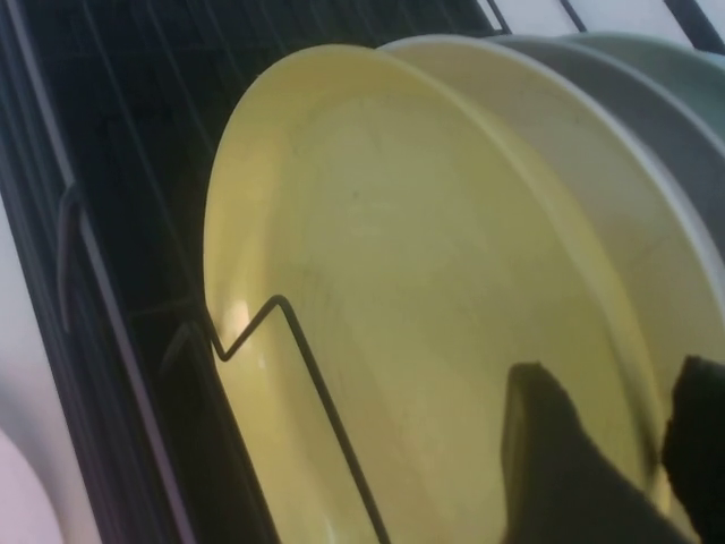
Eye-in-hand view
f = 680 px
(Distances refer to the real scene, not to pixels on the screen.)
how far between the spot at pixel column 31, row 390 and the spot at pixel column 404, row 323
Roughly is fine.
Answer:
16 centimeters.
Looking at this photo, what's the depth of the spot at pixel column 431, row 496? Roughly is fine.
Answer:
20 centimeters.
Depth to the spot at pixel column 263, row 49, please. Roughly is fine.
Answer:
37 centimeters.
